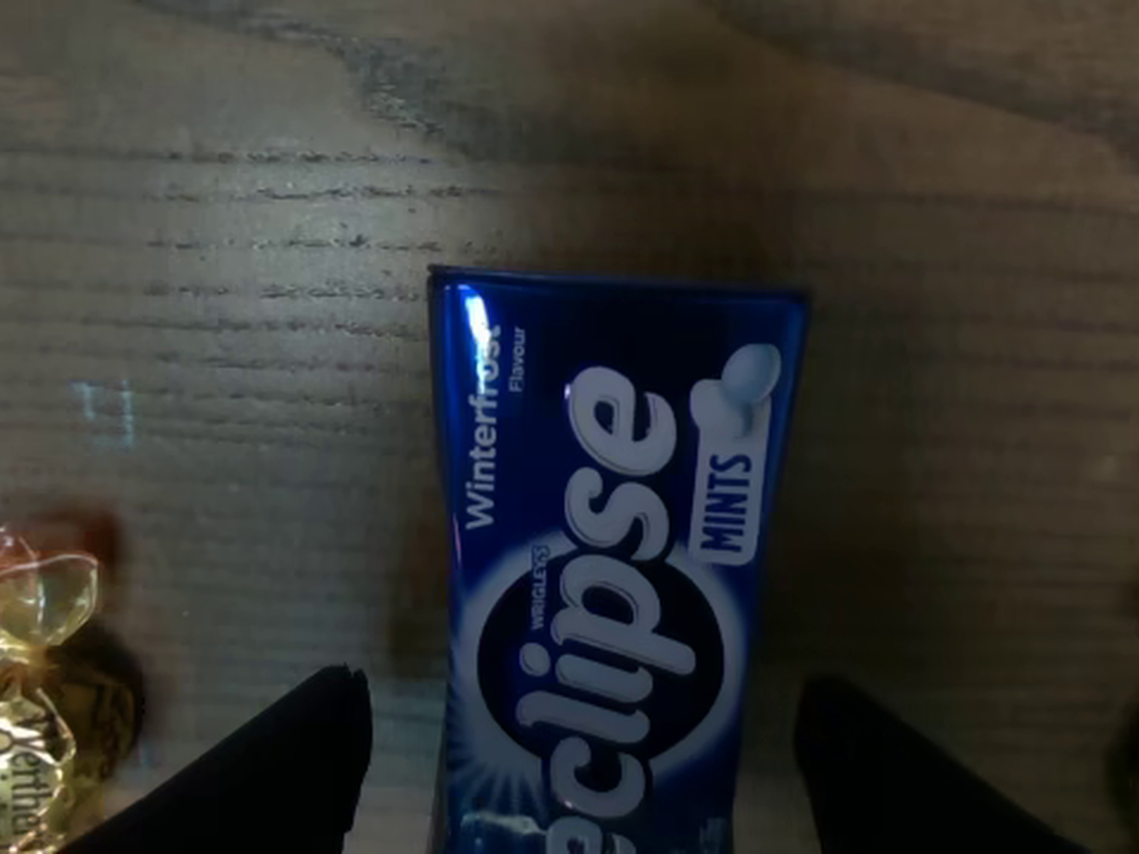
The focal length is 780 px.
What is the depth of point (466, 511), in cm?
8.1
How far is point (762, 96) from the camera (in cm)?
9.4
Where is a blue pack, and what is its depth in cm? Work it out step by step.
Position in the image: (611, 380)
Edges: (454, 561), (758, 561)
Size in pixels = 758 - 454 = 304 px
True size ≈ 3.2 cm
Distance = focal length · true size / size in pixels = 780 · 3.2 / 304 = 8.2 cm
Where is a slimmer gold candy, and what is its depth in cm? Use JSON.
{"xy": [15, 760], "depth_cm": 9.6}
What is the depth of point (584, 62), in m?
0.09
